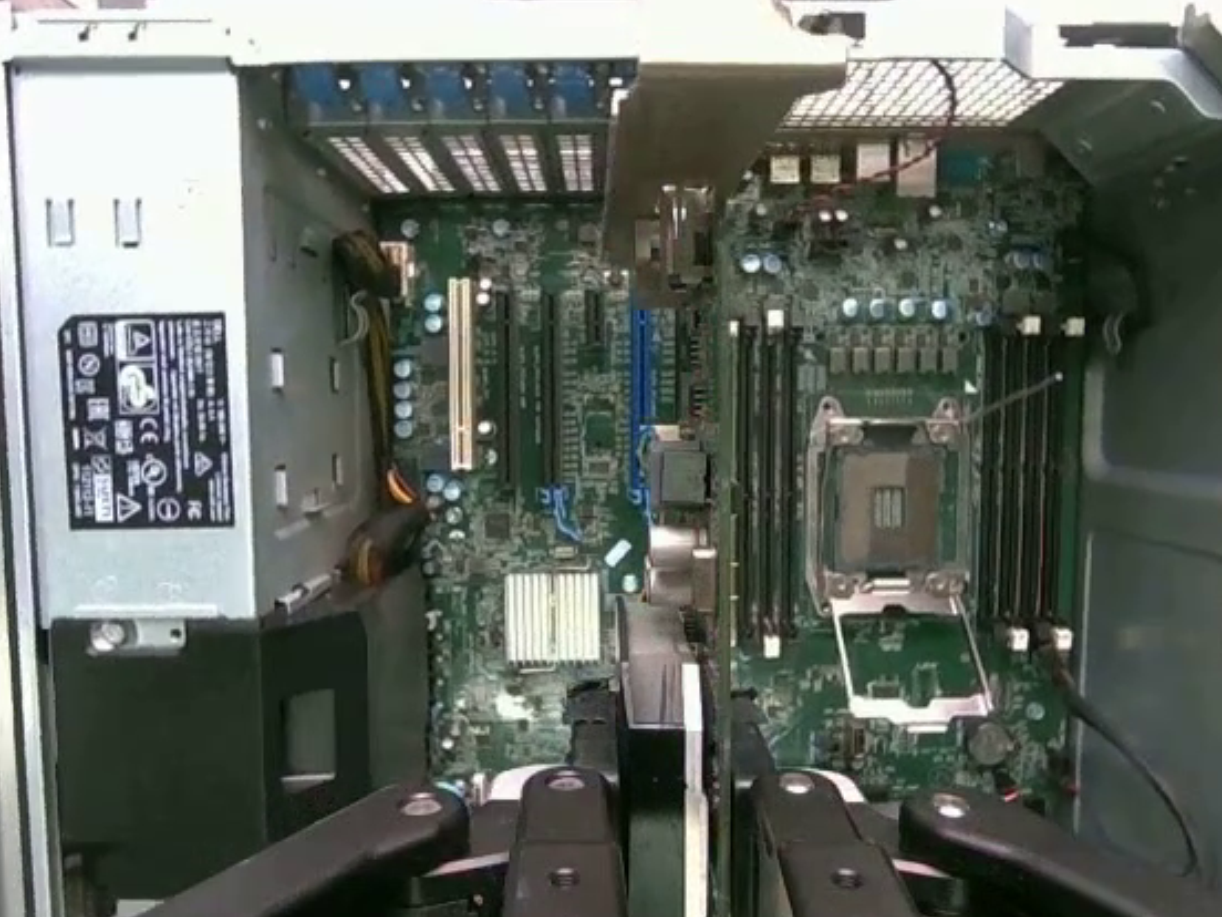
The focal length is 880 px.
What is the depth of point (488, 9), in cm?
24.8
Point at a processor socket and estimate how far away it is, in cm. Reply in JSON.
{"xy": [888, 479], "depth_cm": 40.7}
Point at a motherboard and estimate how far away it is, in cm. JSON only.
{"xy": [844, 419], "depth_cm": 40.3}
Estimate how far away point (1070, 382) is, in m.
0.404
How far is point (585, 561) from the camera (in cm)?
40.8
